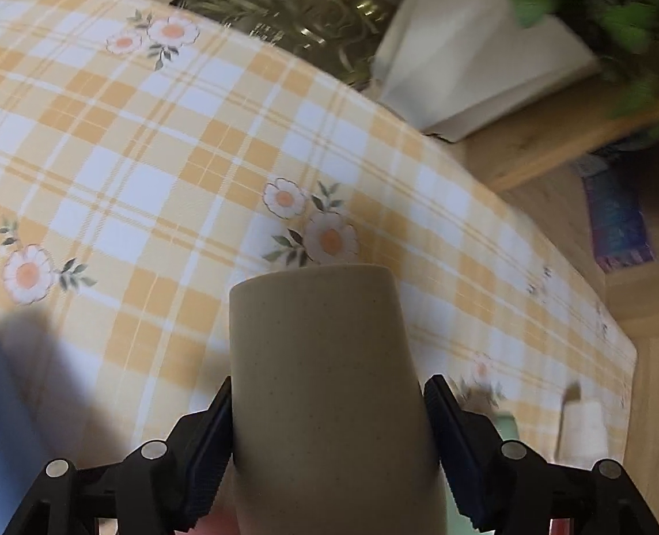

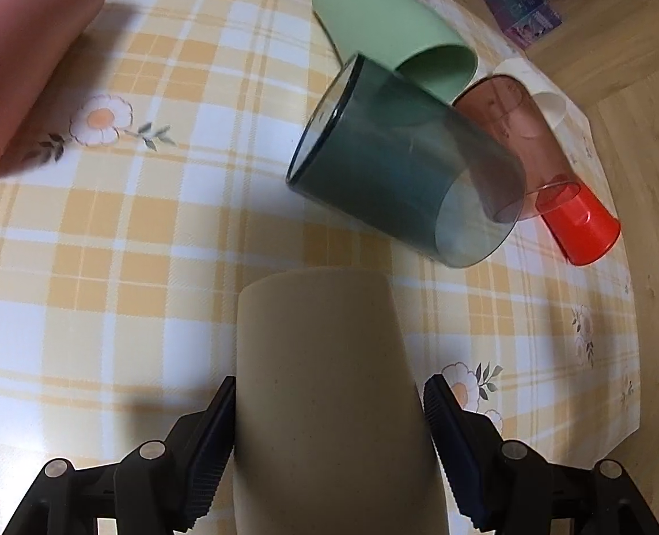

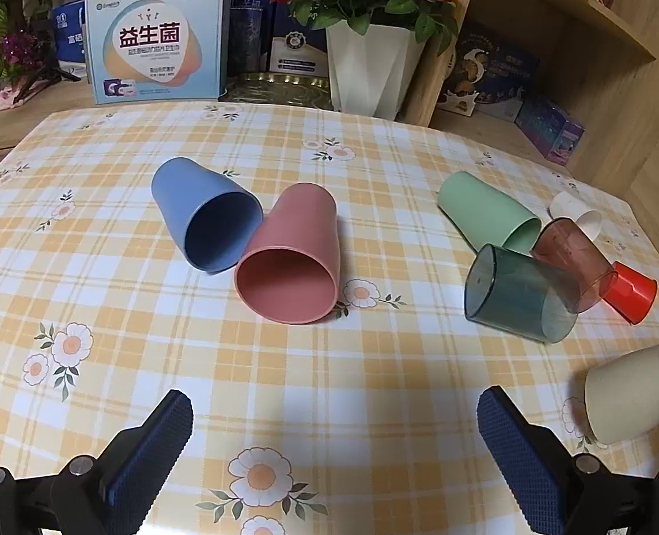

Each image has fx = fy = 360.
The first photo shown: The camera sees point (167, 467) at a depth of 2.6 in.
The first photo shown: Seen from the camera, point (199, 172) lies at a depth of 7.4 in.
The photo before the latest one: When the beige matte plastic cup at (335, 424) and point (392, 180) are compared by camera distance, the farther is point (392, 180).
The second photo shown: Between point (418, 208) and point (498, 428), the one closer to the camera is point (418, 208).
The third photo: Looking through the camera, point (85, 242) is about 11.1 in away.
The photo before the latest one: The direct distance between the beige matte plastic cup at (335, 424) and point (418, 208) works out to 3.6 in.
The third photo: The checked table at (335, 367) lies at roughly 9.6 in from the camera.
